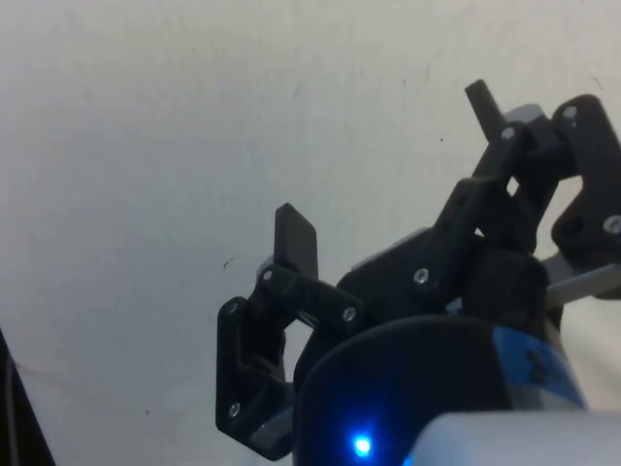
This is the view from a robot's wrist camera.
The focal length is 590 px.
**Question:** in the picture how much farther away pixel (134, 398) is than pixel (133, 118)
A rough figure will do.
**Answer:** 15 cm.

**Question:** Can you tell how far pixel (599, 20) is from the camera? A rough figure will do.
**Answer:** 44 cm.

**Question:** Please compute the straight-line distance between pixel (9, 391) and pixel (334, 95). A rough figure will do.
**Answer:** 45 cm.

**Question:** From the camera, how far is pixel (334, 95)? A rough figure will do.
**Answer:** 46 cm.

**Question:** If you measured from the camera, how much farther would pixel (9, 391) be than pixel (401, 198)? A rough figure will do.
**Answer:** 11 cm.

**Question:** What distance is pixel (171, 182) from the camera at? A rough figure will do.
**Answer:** 50 cm.

